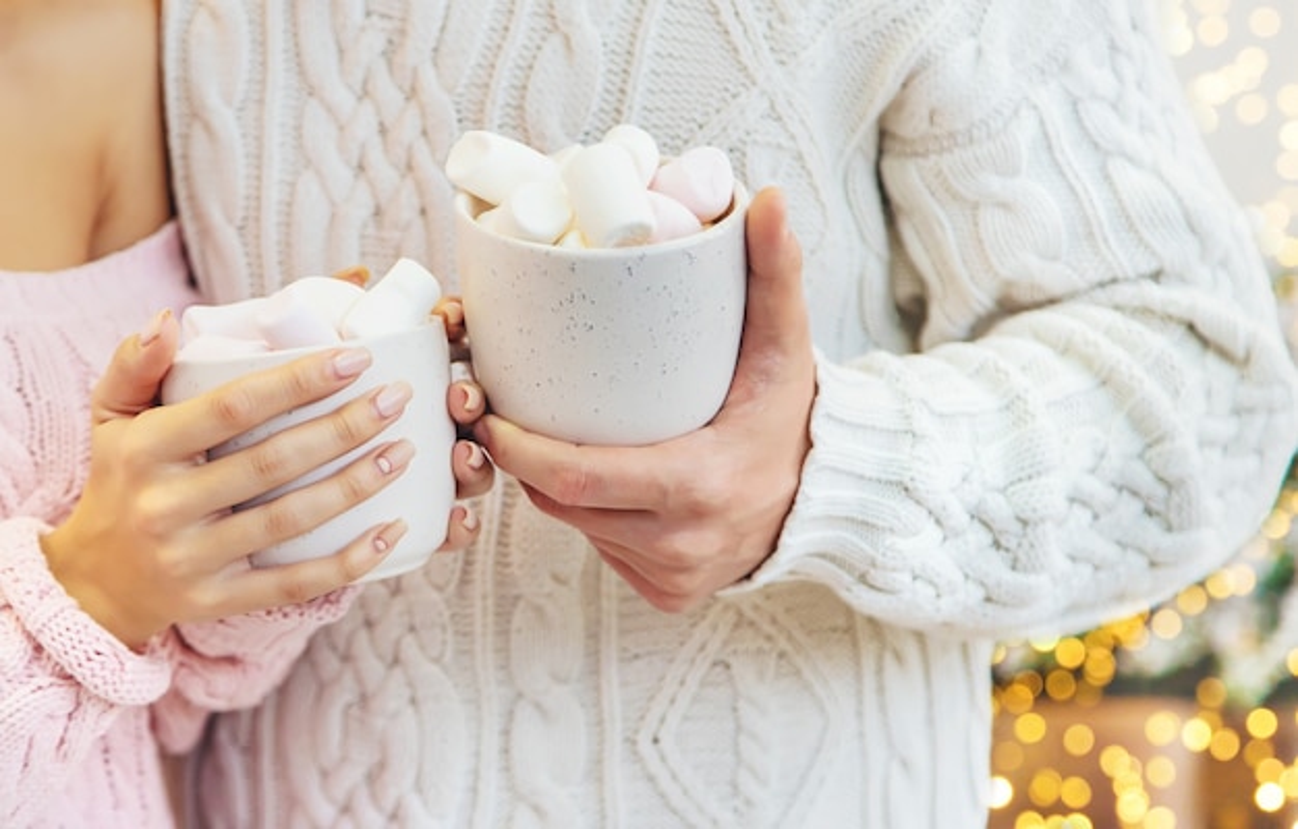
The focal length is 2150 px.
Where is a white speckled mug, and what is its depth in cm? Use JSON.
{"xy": [413, 425], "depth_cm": 67.2}
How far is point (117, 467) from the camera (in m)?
0.684
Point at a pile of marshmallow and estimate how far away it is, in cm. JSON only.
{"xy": [591, 189], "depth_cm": 62.7}
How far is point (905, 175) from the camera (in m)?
0.809
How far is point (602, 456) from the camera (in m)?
0.668
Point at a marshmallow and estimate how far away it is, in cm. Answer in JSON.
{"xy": [494, 164], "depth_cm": 65.5}
